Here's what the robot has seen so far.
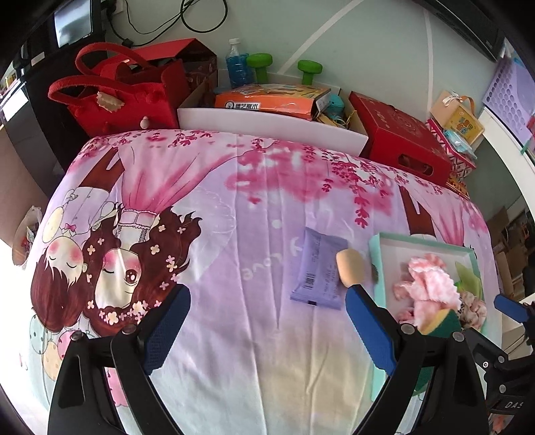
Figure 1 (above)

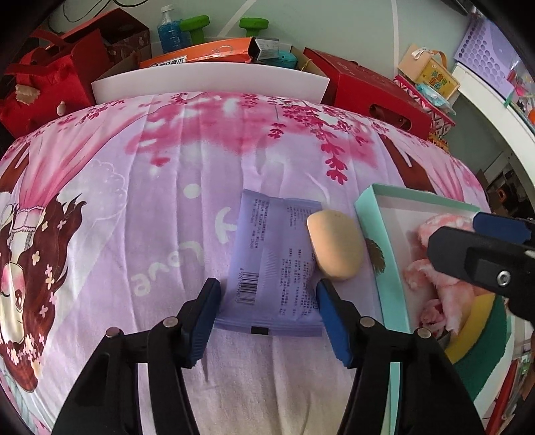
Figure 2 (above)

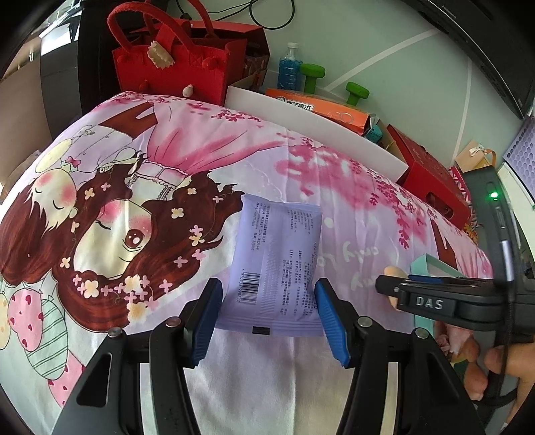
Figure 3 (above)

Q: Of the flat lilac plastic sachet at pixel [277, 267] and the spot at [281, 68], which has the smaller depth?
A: flat lilac plastic sachet at pixel [277, 267]
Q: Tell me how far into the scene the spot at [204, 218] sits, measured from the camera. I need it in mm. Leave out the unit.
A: 183
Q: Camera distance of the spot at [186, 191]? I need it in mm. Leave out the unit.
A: 194
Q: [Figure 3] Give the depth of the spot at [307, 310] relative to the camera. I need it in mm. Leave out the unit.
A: 105
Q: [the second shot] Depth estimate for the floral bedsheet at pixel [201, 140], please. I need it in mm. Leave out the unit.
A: 177
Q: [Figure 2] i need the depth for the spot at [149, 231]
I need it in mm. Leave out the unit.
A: 126
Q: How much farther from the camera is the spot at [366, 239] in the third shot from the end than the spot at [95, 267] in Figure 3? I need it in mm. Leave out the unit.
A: 155
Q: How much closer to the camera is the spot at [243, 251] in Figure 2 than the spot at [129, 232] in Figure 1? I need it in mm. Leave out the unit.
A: 114
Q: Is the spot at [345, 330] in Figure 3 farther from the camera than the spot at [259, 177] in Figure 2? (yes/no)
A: no
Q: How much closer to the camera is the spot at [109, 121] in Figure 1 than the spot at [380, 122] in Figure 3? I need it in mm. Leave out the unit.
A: 220
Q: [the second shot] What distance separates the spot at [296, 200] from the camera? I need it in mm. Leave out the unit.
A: 155
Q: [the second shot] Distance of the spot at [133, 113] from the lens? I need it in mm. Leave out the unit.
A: 186
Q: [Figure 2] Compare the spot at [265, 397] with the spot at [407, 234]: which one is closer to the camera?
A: spot at [265, 397]
